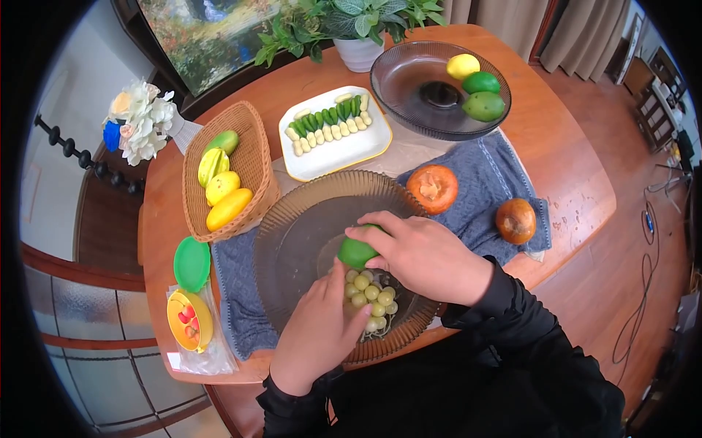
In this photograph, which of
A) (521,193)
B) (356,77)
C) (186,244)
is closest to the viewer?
(521,193)

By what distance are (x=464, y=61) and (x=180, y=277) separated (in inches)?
29.36

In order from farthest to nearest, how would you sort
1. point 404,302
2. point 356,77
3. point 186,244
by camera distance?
1. point 356,77
2. point 186,244
3. point 404,302

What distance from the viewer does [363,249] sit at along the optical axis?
279 mm

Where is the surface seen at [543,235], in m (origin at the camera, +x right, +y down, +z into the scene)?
(0.330, 0.036, 0.323)

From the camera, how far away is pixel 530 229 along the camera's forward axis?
27.3 cm

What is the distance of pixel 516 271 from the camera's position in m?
0.33

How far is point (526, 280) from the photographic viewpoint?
0.32m

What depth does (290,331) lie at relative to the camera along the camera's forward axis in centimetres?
23.5

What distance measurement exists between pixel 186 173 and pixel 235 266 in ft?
0.77

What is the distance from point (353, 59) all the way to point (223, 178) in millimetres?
385

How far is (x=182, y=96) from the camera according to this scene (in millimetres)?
560

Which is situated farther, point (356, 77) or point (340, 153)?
point (356, 77)

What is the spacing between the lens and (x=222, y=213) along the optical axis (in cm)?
34.2

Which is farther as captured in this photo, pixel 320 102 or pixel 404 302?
pixel 320 102

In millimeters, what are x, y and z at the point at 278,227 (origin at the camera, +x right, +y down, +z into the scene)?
(-135, 17, 332)

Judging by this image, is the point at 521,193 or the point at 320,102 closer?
the point at 521,193

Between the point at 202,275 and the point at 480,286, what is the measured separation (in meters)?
0.49

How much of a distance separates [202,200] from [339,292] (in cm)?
36.6

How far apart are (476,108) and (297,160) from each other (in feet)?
1.08

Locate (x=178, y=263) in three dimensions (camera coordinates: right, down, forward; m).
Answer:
(-0.431, 0.109, 0.375)

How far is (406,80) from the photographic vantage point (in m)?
0.37

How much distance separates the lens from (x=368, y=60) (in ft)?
1.40
